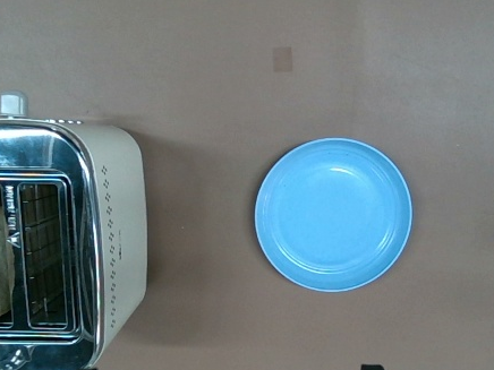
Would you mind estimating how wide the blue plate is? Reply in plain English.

Looks like 20 centimetres.

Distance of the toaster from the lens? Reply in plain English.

The camera is 39 centimetres from the toaster.

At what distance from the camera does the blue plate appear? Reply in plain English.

Looks like 57 centimetres.

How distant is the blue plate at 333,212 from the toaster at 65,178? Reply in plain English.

Approximately 33 centimetres.

